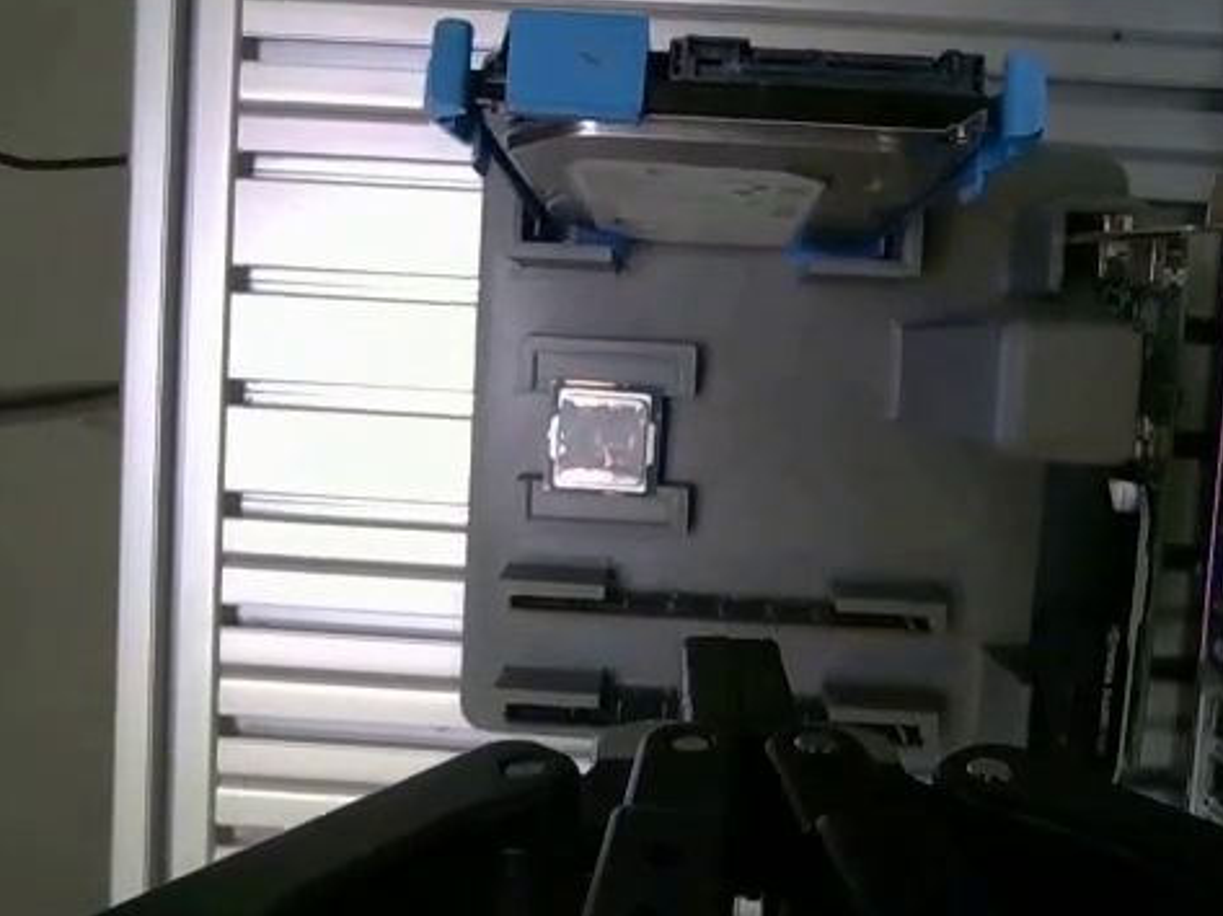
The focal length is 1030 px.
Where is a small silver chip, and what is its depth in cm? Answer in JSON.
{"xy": [601, 430], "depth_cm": 33.4}
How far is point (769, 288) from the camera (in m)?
0.34
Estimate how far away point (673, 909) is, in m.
0.08
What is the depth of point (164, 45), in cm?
34.3
